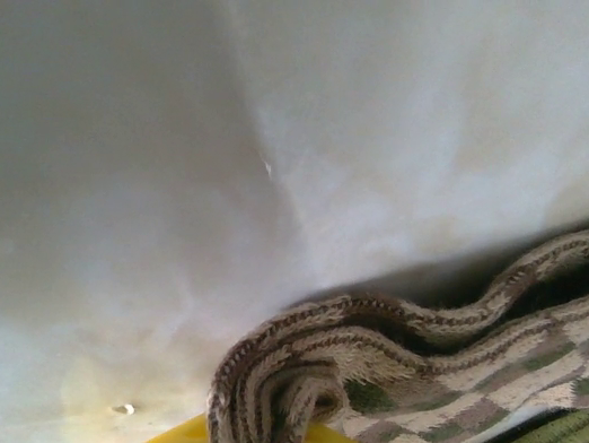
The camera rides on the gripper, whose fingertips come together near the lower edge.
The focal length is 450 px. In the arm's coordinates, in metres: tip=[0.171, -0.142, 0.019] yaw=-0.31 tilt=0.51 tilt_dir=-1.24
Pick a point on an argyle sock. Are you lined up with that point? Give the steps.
Argyle sock: at (348, 362)
Spot straight below the gripper: (239, 396)
Offset right in the image ≈ 0.020 m
Offset up in the image ≈ 0.017 m
Image right, in the arm's axes = (cos(yaw), sin(yaw)) = (cos(-0.31), sin(-0.31)) = (0.952, -0.305)
Image up, in the arm's axes = (-sin(yaw), cos(yaw)) = (0.305, 0.952)
Move = offset right × image right + offset up × image up = 0.020 × (0.952, -0.305) + 0.017 × (0.305, 0.952) = (0.024, 0.010) m
New position = tip + move = (0.171, -0.142) + (0.024, 0.010) = (0.195, -0.132) m
Length of the move = √(0.024² + 0.010²) = 0.026 m
Lined up (within 0.02 m)? 0.026 ≥ 0.02, so no
